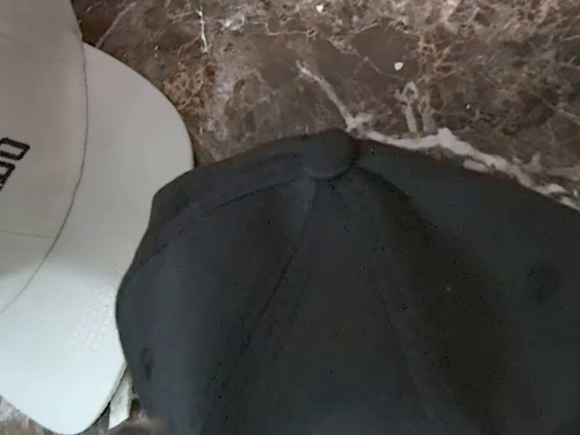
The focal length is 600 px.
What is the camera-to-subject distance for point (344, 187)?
163 millimetres

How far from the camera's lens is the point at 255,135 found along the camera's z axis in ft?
0.979

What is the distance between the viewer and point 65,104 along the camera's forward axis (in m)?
0.350

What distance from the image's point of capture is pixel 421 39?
9.38 inches

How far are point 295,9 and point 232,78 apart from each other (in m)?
0.048

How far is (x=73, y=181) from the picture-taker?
354 millimetres

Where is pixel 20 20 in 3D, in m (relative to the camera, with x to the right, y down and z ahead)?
(-0.130, -0.095, 0.335)

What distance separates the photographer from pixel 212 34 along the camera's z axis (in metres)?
0.325

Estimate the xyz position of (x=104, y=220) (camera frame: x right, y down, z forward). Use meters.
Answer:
(-0.088, -0.002, 0.344)

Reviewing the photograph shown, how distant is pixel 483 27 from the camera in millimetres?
219

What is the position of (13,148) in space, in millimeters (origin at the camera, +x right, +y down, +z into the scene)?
(-127, -35, 333)

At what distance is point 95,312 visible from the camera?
341 mm

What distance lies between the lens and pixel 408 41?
0.243 meters

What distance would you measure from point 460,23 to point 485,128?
1.71 inches
